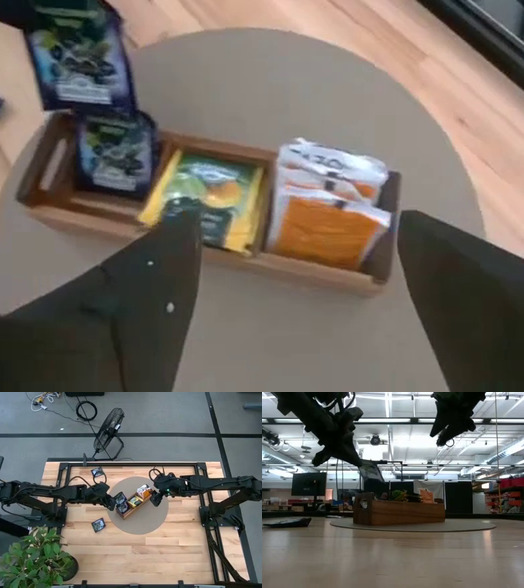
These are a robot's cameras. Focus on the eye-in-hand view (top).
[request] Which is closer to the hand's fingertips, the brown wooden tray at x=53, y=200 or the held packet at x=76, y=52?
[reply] held packet
